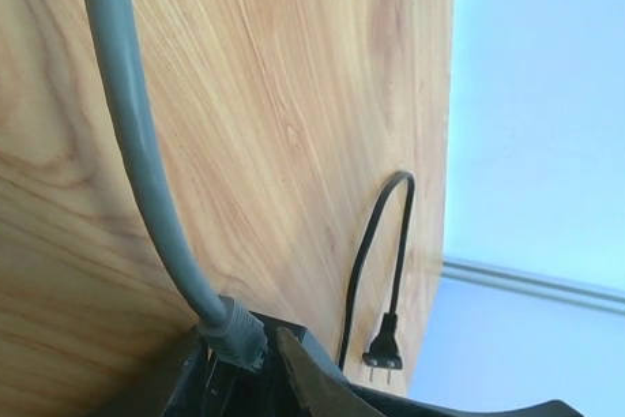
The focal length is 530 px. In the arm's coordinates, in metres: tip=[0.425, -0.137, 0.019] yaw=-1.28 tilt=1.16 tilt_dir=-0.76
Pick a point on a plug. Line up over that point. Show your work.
Plug: pixel (234, 333)
Where the gripper would land: (236, 344)
Offset right in the picture ≈ -0.009 m
Offset up in the picture ≈ 0.009 m
Picture right, in the arm's axes = (cos(yaw), sin(yaw)) = (cos(-1.28), sin(-1.28)) = (0.287, -0.958)
Picture up, in the arm's axes = (-sin(yaw), cos(yaw)) = (0.958, 0.287)
Move = offset right × picture right + offset up × picture up = -0.009 × (0.287, -0.958) + 0.009 × (0.958, 0.287) = (0.006, 0.011) m
Target = tip + move = (0.425, -0.137) + (0.006, 0.011) = (0.431, -0.126) m
Length of the move = √(0.006² + 0.011²) = 0.013 m
Lined up already (within 0.02 m)? 0.013 < 0.02, so yes
